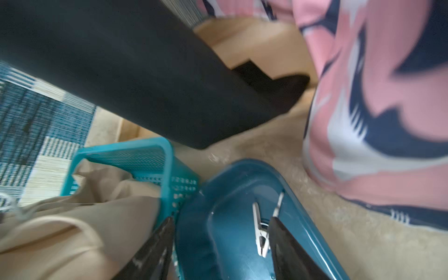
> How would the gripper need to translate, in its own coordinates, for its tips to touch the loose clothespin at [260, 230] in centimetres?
5.2 centimeters right, 11.1 centimeters down, 7.7 centimeters forward
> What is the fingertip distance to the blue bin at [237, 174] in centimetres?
12.4 centimeters
